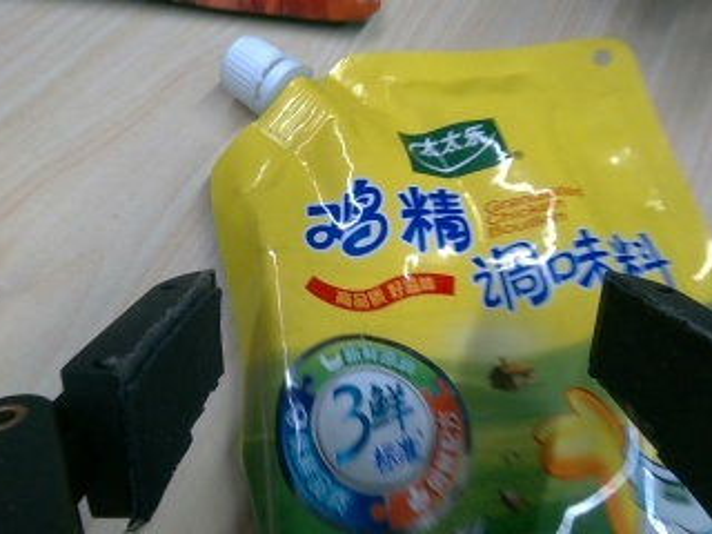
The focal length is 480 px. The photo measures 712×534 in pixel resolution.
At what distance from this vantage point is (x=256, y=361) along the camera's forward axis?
4.37 inches

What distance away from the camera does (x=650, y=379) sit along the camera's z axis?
7.8cm

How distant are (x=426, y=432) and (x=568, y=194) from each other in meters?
0.08

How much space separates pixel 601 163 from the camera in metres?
0.15

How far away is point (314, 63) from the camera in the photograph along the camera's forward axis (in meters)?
0.17

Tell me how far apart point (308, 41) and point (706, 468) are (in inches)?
6.64

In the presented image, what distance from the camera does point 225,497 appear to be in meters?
0.11

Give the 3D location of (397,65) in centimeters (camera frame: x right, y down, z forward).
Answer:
(1.4, -6.9, 16.3)

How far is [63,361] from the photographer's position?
0.397ft

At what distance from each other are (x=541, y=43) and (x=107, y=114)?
0.16 m

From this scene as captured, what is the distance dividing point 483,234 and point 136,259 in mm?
95

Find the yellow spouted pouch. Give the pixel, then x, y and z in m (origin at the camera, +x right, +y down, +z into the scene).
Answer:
(472, 277), at (0.029, 0.003, 0.121)

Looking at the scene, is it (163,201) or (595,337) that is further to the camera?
(163,201)

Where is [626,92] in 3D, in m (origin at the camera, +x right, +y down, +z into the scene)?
(0.096, -0.062, 0.168)

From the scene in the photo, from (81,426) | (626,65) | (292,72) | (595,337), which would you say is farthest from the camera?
(626,65)

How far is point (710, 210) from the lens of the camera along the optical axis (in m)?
0.16

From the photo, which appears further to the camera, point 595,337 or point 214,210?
point 214,210

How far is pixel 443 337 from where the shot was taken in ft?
0.37
